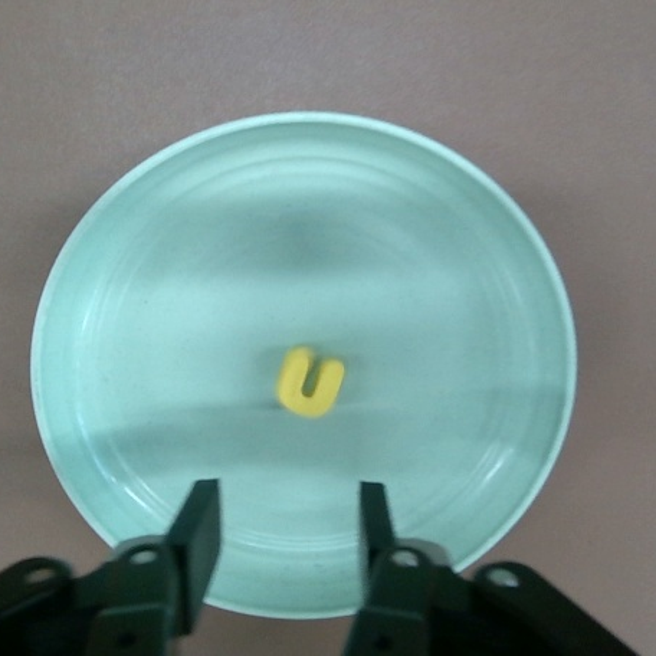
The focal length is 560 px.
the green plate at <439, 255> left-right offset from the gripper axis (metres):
0.054 to the right
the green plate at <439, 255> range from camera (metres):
0.214
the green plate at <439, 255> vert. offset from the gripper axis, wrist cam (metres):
0.076 up
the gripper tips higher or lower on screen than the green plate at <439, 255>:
lower
